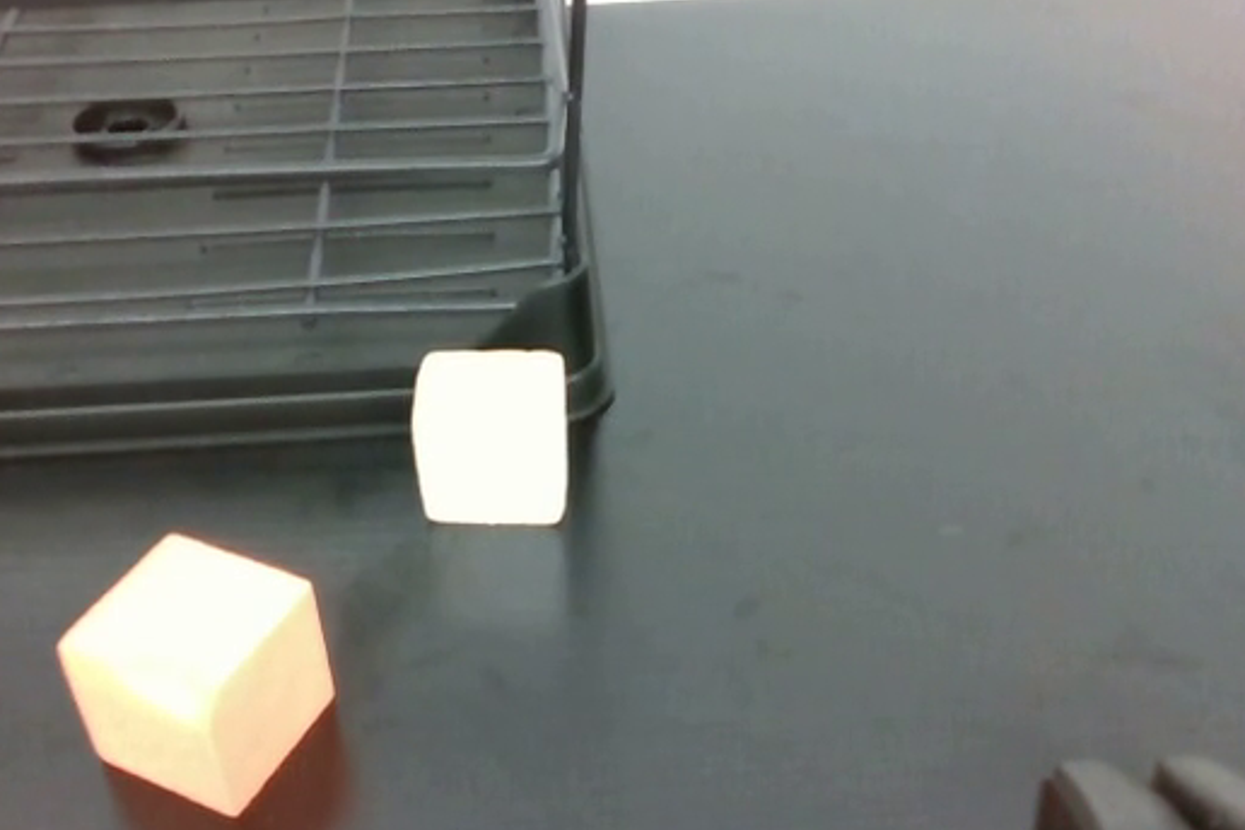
### Teleop here, how wide is the white block at pixel (194, 667) so I can set the jaws (millimetres)? Just the number.
53

### Between the rack and the white block at pixel (194, 667), which is at greater depth?
rack

